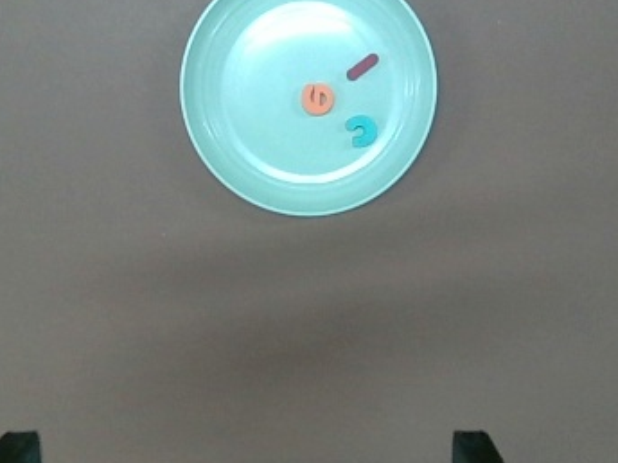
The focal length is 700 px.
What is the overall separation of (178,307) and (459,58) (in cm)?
30.9

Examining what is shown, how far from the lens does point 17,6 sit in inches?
21.12

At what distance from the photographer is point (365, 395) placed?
611mm

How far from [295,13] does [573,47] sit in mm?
223

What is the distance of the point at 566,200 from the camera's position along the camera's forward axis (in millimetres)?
574

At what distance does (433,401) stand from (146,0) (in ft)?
1.35

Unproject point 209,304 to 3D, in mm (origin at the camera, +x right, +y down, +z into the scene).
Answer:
(-85, 61, 592)

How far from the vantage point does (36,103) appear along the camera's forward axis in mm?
554

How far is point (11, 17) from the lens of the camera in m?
0.54

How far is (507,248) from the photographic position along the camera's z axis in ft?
1.91

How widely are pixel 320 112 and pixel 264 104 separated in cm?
4.5

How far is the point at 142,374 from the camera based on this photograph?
1.987 ft

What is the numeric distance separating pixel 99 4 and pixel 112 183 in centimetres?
14.4

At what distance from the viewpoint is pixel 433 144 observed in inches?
22.18

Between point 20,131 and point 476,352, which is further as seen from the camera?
point 476,352

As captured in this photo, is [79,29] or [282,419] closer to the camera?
[79,29]

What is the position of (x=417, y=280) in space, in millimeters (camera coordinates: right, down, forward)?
(90, 40, 589)

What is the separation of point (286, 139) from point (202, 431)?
10.52 inches

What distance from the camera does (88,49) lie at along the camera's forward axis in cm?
54.4

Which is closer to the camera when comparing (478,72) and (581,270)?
(478,72)

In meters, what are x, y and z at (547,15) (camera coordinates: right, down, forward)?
(0.187, -0.171, 0.541)
